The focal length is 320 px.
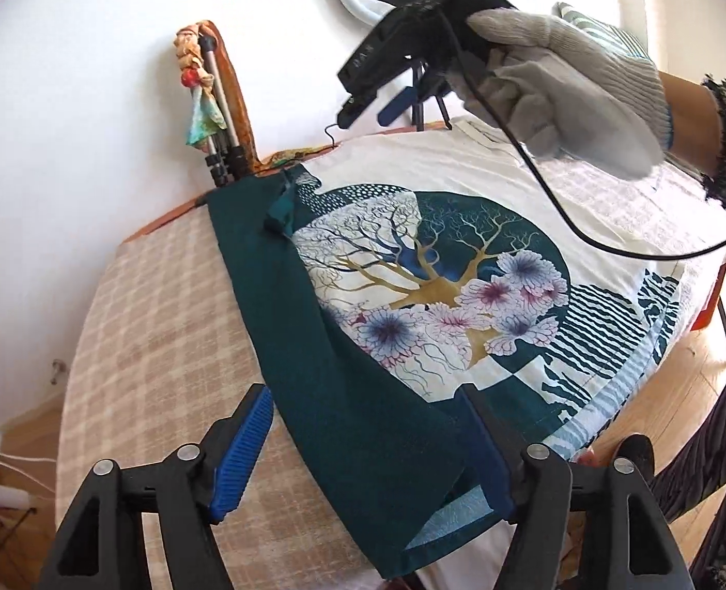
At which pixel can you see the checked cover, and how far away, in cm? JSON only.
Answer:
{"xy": [163, 334], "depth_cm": 27.6}

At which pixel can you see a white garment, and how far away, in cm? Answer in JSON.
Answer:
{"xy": [473, 179], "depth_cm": 38.5}

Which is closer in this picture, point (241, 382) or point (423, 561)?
point (423, 561)

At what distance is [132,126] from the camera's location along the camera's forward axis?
421 mm

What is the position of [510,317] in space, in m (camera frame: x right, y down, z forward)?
(0.110, 0.016, 0.219)

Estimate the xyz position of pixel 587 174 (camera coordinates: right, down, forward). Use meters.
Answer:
(0.349, -0.191, 0.379)

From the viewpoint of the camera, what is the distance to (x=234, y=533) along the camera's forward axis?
0.139 meters

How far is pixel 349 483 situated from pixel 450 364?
100 mm

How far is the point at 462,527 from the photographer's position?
128 mm

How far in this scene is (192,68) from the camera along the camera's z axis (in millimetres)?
361

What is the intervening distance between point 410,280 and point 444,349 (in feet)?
0.246

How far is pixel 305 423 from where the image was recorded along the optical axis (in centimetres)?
18.8

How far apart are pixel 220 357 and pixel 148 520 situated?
5.91 inches

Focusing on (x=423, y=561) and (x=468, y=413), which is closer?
(x=468, y=413)

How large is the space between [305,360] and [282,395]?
0.101ft

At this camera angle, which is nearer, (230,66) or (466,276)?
(466,276)

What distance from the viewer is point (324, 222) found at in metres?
0.358

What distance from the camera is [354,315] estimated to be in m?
0.244

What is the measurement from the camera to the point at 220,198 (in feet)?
1.544
